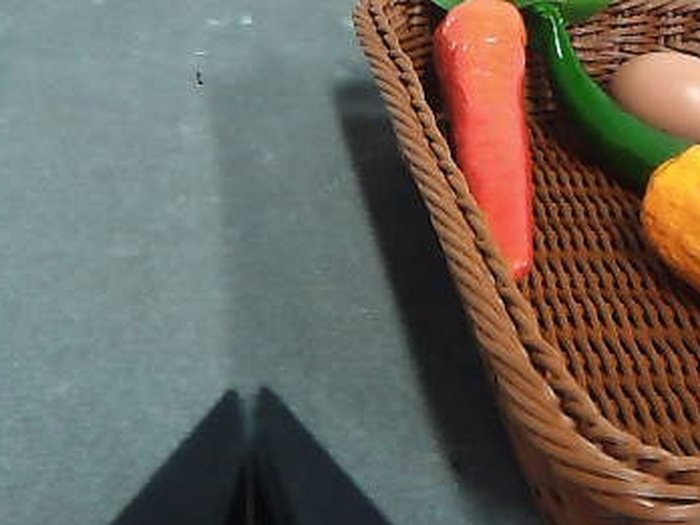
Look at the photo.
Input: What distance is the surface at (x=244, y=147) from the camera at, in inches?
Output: about 16.4 in
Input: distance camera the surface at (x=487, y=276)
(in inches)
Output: about 9.9 in
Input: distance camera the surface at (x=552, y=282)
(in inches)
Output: about 13.6 in
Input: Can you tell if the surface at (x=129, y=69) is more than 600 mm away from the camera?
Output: nope
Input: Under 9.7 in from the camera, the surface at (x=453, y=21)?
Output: nope
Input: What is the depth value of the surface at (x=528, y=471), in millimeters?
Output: about 264 mm
